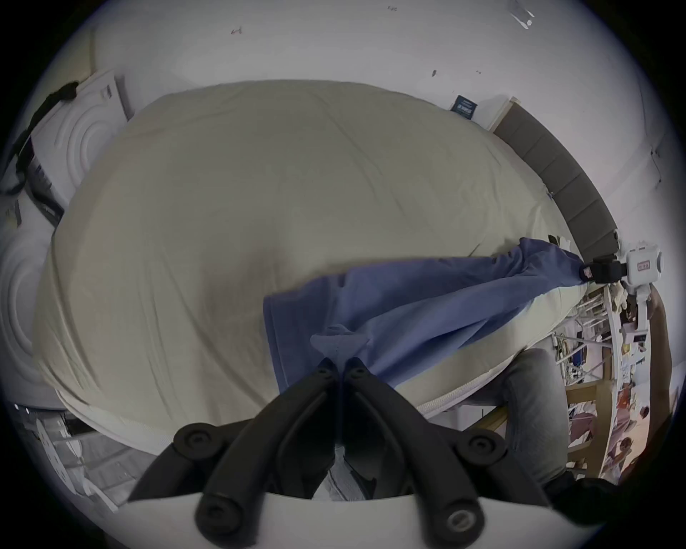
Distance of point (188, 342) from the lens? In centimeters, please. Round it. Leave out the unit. 18
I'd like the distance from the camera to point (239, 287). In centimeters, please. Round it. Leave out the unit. 22
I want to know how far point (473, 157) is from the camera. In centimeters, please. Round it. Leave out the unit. 52
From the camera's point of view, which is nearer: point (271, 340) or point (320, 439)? point (320, 439)
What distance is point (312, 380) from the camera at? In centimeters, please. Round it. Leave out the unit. 8
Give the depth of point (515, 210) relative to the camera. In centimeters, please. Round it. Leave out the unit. 46
